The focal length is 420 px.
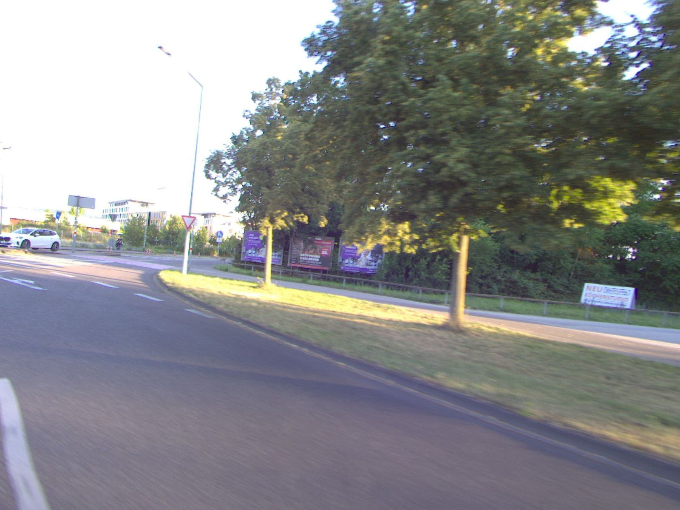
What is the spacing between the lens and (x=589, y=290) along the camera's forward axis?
1183 inches

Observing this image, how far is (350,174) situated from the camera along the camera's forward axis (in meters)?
12.0

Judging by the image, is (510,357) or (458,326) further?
(458,326)

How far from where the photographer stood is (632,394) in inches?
281

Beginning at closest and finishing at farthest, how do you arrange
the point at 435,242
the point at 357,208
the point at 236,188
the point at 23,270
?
the point at 435,242, the point at 357,208, the point at 23,270, the point at 236,188

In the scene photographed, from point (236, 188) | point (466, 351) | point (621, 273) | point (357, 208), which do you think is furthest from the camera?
point (621, 273)

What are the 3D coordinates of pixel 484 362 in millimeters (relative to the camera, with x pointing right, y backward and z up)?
(2816, -8194, -2016)

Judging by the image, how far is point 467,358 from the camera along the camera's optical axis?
27.3 feet

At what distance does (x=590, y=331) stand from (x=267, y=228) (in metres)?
13.2

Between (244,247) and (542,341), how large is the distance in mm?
28168

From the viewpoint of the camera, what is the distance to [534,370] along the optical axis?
8246 millimetres

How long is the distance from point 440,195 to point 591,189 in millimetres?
3182

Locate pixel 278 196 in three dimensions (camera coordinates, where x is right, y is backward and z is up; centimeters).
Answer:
(-232, -1580, 210)

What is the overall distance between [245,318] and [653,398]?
25.5 ft

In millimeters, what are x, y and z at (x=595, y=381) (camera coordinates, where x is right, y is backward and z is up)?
(4808, -7950, -2290)

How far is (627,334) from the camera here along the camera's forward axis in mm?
16672

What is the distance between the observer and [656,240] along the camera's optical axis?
3461 centimetres

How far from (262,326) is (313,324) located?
1.59 m

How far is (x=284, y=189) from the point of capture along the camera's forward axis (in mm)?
16006

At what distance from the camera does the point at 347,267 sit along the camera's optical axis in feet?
113

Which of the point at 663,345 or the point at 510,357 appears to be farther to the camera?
the point at 663,345

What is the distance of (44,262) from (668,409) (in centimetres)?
2431
